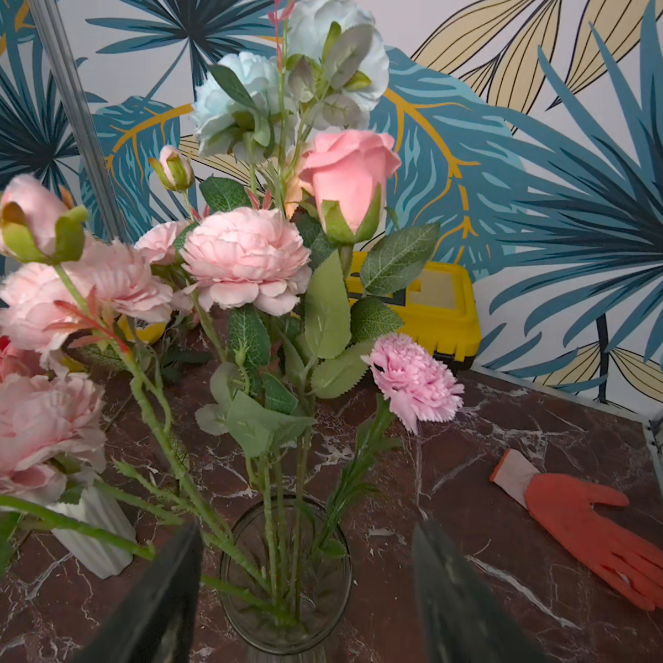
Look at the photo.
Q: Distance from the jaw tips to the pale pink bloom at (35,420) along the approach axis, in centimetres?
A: Approx. 7.3 centimetres.
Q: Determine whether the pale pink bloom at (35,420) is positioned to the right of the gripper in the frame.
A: No.
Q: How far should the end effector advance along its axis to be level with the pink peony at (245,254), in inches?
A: Approx. 5.1 inches.
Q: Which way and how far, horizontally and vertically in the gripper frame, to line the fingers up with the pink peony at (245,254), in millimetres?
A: Left by 33 millimetres, up by 31 millimetres.
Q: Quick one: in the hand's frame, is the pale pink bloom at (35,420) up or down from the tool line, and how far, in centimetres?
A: Down by 2.5 centimetres.
